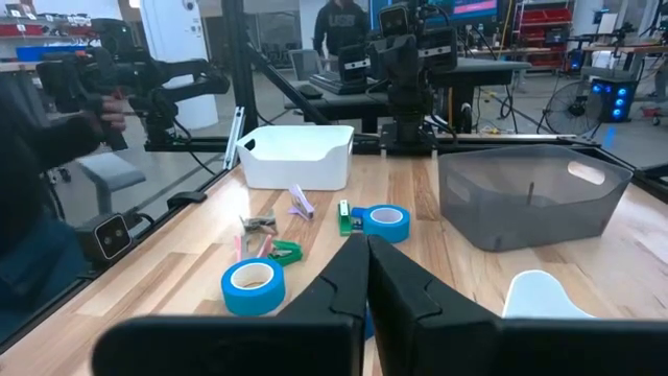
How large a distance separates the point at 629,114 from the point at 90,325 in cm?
562.4

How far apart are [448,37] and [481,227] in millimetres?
299

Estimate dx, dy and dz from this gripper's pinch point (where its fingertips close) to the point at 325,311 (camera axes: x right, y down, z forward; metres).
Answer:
(-0.012, 0.003, -0.049)

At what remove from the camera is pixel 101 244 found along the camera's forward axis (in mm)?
390

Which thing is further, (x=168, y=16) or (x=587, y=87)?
(x=587, y=87)

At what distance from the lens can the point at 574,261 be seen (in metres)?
0.379

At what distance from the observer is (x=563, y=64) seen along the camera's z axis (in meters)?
4.197

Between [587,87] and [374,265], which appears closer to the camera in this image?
[374,265]

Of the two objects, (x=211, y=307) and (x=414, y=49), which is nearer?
(x=211, y=307)

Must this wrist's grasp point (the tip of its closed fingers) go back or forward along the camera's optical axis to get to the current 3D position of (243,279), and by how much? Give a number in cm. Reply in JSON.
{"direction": "forward", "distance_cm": 23.6}

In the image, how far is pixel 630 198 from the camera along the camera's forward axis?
0.509m

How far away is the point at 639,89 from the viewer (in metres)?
4.278

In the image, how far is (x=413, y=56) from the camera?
0.524m

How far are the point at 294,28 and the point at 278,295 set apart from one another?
4667mm

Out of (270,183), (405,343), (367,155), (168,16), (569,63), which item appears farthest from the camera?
(569,63)

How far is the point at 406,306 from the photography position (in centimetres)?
6.2

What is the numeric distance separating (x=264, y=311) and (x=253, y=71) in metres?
0.622

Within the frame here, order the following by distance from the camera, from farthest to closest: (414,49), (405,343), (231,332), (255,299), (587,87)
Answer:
(587,87) > (414,49) > (255,299) > (405,343) > (231,332)

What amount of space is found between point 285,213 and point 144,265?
0.197 m

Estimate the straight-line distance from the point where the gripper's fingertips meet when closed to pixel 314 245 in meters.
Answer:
0.327

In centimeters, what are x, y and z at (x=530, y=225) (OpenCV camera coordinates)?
(22.6, 4.0, 38.7)

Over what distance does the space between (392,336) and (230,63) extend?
74.6cm

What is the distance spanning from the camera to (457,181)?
42.7 centimetres

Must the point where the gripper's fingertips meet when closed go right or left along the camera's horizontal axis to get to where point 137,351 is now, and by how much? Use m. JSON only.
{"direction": "left", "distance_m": 0.031}

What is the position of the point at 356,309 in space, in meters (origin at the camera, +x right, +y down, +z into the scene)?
(0.004, 0.021, 0.060)

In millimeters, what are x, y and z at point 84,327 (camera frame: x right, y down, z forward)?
(-235, 130, 318)

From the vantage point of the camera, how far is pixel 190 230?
0.478 m
